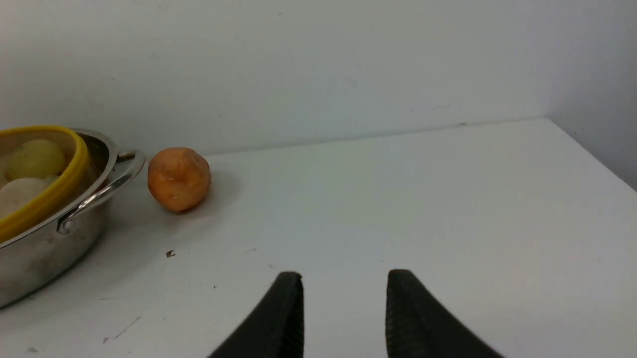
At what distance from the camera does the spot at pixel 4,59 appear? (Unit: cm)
52.9
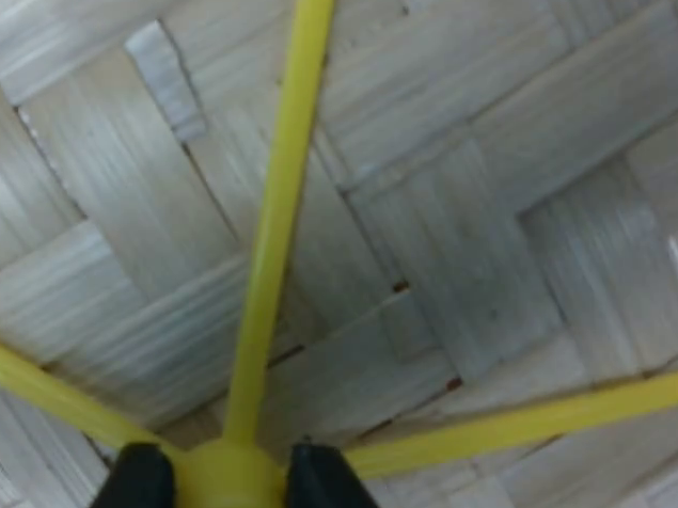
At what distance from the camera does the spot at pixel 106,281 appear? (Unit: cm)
11.7
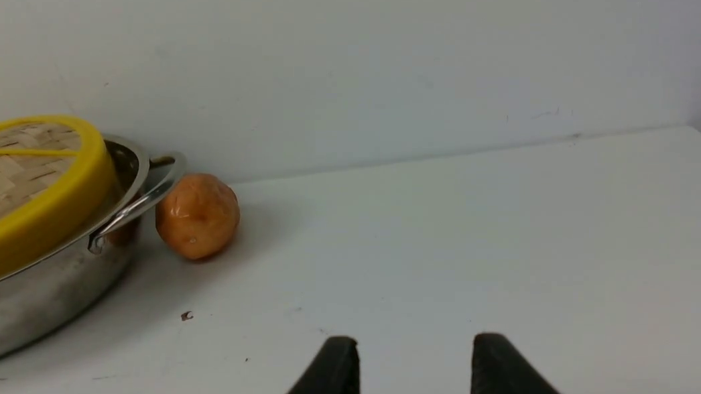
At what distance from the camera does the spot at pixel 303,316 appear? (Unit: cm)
41.4
